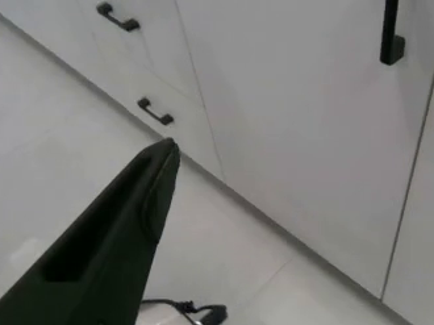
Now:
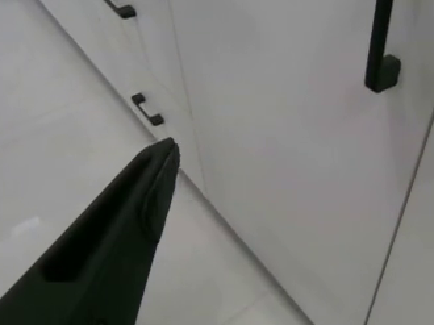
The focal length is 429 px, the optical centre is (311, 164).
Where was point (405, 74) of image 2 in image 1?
[409, 48]
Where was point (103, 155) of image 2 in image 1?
[114, 162]
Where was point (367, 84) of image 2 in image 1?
[381, 59]
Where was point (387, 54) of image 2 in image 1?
[395, 34]
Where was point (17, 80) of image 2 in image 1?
[11, 105]
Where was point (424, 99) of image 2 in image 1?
[426, 64]
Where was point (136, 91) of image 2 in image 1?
[140, 96]
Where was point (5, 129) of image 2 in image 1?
[13, 152]
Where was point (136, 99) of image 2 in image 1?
[141, 103]
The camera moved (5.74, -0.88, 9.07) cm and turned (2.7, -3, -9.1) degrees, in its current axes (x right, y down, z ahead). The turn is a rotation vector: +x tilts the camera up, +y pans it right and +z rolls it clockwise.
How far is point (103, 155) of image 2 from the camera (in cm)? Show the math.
Match in image 1: (114, 162)
Lens distortion: small
With the camera's turn undone = (114, 162) rotated by (-2.7, 3, 9.1) degrees = (142, 153)
Disparity in x = 142 - 103 = 39 px
Pixels from centre = 142 - 311 = -169 px
Depth = (focal length * move right - pixels from centre * move ahead) / disparity = (429 * 5.74 - (-169) * 9.07) / 39 = (2462.46 - (-1532.83)) / 39 = 3995.29 / 39 = 102.4 cm
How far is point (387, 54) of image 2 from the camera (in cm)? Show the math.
Match in image 1: (395, 34)
Lens distortion: small
With the camera's turn undone = (395, 34) rotated by (-2.7, 3, 9.1) degrees = (435, 71)
Disparity in x = 435 - 387 = 48 px
Pixels from centre = 435 - 311 = 124 px
Depth = (focal length * move right - pixels from centre * move ahead) / disparity = (429 * 5.74 - 124 * 9.07) / 48 = (2462.46 - 1124.68) / 48 = 1337.78 / 48 = 27.9 cm
